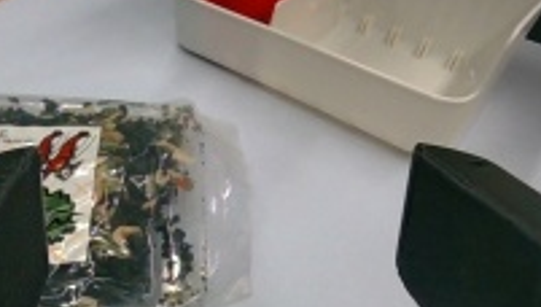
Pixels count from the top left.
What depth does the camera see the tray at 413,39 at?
489 millimetres
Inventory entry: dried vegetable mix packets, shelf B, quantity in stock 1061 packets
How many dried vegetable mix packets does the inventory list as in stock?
The inventory lists 1061 packets in stock.
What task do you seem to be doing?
I seem to be reaching down to pick up a clear plastic packet of dried food from the table.
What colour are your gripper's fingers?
Black
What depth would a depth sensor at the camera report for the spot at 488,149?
422 millimetres
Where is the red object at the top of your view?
In the white tray
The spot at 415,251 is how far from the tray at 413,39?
407 millimetres
